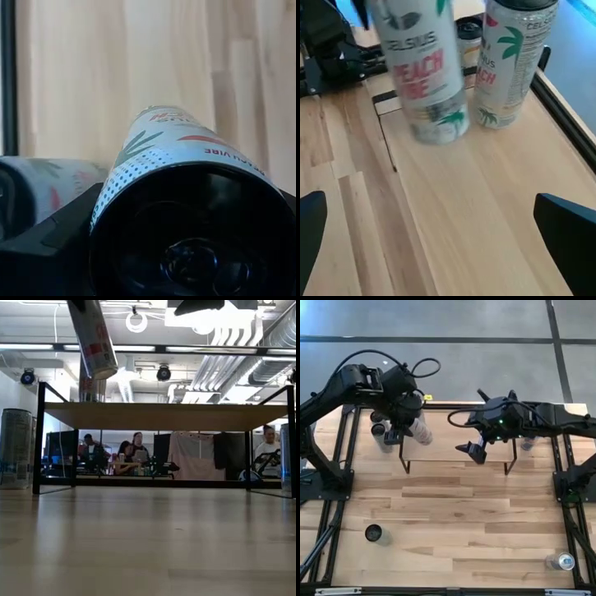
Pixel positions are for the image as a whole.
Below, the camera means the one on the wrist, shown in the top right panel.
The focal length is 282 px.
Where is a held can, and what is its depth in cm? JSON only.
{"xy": [423, 69], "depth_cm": 20.1}
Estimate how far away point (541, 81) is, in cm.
54.9
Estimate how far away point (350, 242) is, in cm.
43.5
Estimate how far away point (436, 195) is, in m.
0.304
